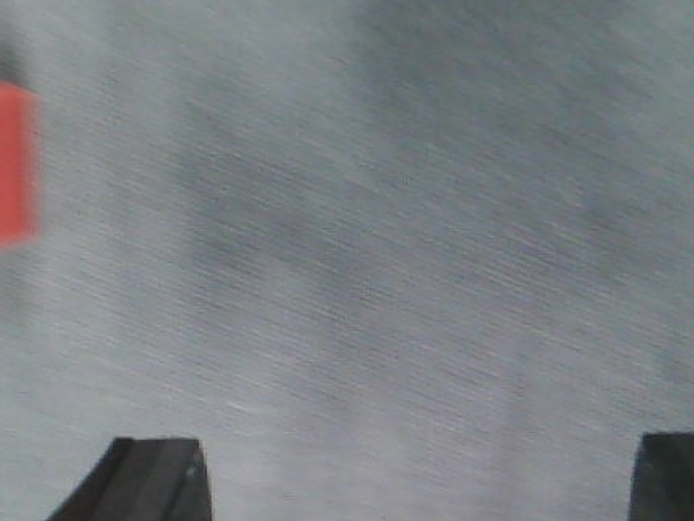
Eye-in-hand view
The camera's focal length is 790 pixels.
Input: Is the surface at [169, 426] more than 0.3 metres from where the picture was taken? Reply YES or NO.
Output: NO
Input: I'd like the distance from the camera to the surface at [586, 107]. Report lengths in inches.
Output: 6.6 inches
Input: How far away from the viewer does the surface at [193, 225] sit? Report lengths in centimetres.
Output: 18.8 centimetres
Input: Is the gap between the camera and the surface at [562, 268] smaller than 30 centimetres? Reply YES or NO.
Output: YES
